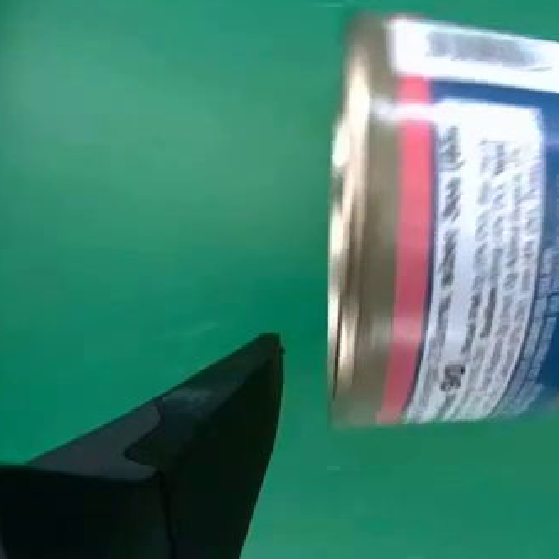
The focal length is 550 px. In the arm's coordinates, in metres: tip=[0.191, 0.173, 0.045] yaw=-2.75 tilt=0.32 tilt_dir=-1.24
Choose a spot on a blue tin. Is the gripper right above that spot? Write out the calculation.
Blue tin: at (479, 221)
Spot straight below the gripper: (408, 355)
Error right in the picture ≈ 0.006 m
Error up in the picture ≈ 0.026 m
Picture right, in the arm's axes = (cos(yaw), sin(yaw)) = (cos(-2.75), sin(-2.75)) = (-0.924, -0.382)
Picture up, in the arm's axes = (-sin(yaw), cos(yaw)) = (0.382, -0.924)
Move = error right · picture right + error up · picture up = 0.006 · (-0.924, -0.382) + 0.026 · (0.382, -0.924) = (0.004, -0.026) m
Target = tip + move = (0.191, 0.173) + (0.004, -0.026) = (0.195, 0.147) m
Length of the move = √(0.004² + (-0.026)²) = 0.026 m
Lined up (within 0.02 m)? 0.026 ≥ 0.02, so no
